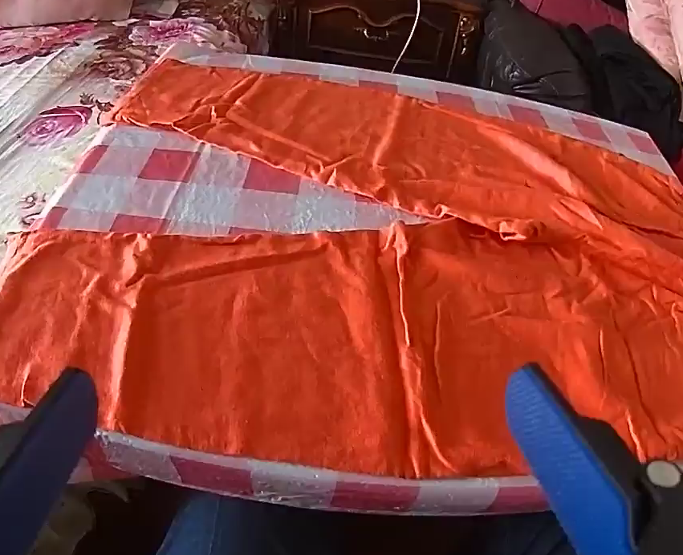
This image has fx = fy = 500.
(1) Camera distance of the dark nightstand located at 379,18? Roughly is fine. Don't use digits.
Solution: one thousand one hundred fifty-seven millimetres
(2) Which is nearer in depth, point 193,415 or point 469,362?
Solution: point 193,415
(3) Which object lies further away from the lens, the pink-and-white checked cloth located at 194,187 or point 341,42?
Solution: point 341,42
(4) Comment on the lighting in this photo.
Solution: The light is bright enough to show the wrinkles in the cloth clearly, with glare on the shiny table cover.
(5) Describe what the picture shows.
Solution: A long, wrinkled orange cloth lies doubled back on a table with a red-and-white checked cover, with floral bedding and dark wooden furniture behind it and two blue gripper fingers in front.
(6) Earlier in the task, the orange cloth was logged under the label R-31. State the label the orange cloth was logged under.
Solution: The orange cloth was logged under the label R-31.
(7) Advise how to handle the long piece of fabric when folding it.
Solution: Grip the edges and smooth out wrinkles.
